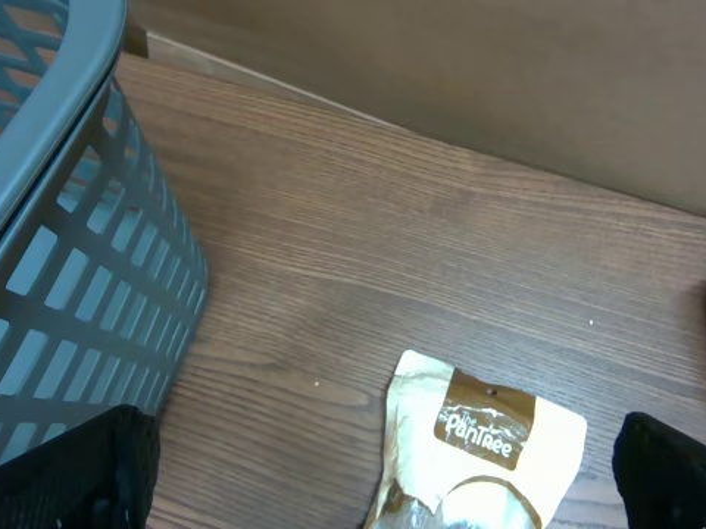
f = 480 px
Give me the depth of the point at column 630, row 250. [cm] 42.5
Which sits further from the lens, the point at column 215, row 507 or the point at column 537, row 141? point at column 537, row 141
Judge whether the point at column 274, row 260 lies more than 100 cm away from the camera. No.
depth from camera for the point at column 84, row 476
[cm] 7.9
